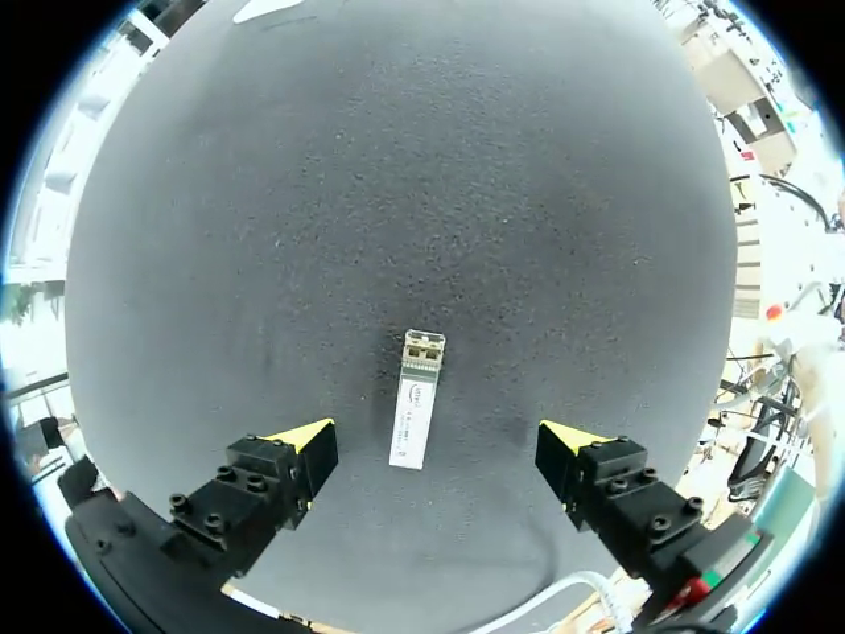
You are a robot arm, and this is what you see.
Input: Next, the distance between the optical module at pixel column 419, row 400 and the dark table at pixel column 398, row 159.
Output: 9.6 cm.
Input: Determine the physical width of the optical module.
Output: 1.3 cm.
